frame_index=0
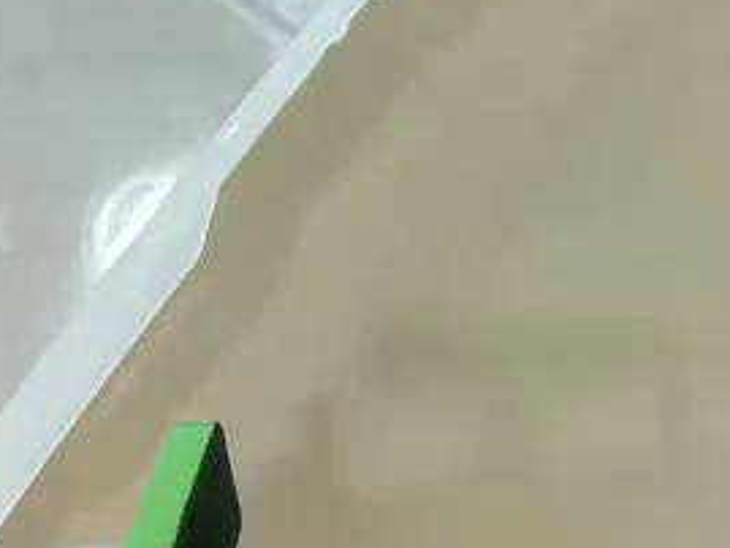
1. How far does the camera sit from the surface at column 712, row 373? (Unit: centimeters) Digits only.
27
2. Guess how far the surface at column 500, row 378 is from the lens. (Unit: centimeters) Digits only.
26
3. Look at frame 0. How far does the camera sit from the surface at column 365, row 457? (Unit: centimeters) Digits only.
26
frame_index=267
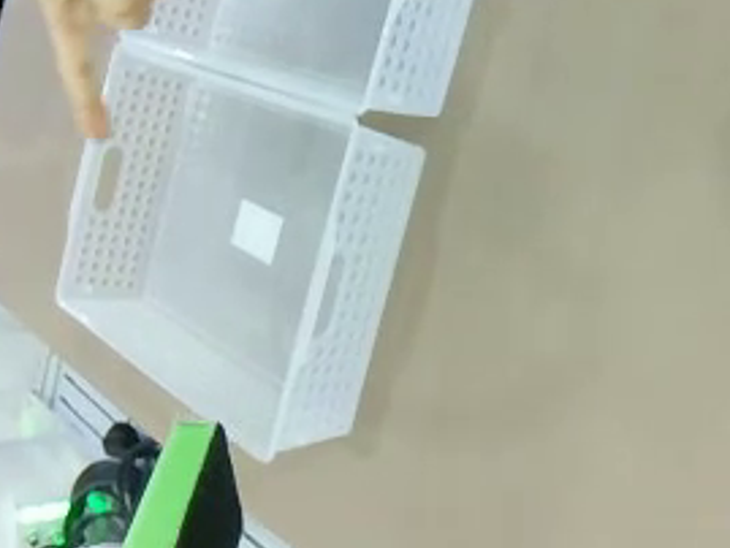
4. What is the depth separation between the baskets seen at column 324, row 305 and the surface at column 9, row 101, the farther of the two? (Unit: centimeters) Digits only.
46
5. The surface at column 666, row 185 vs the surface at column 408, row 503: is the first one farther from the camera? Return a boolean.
False
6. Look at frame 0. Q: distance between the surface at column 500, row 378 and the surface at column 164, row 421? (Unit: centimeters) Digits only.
9
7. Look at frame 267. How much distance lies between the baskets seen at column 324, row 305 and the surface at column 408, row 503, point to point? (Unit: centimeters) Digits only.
14
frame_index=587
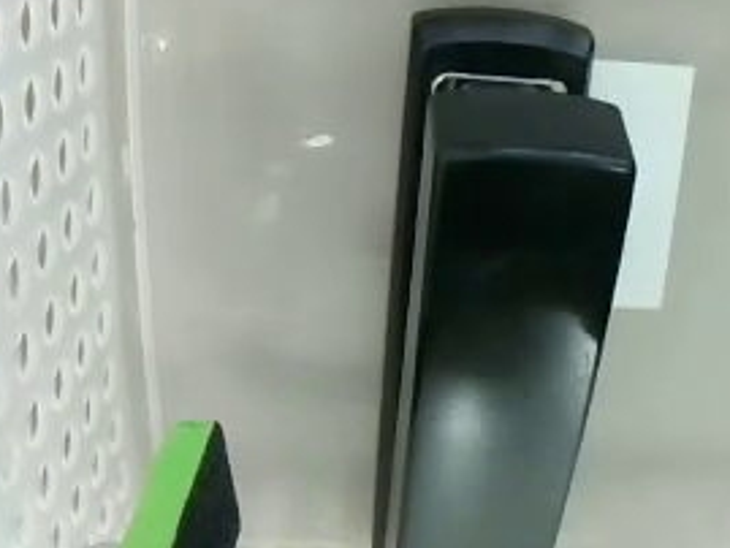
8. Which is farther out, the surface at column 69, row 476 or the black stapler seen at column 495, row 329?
surface at column 69, row 476
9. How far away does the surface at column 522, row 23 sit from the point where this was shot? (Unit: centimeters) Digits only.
15
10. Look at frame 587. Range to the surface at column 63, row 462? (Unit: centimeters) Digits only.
17
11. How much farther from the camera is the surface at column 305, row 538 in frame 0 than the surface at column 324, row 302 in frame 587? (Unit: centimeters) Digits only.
7
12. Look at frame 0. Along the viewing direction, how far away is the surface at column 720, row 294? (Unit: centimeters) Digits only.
27
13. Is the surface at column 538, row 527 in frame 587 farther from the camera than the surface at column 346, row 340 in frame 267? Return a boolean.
False
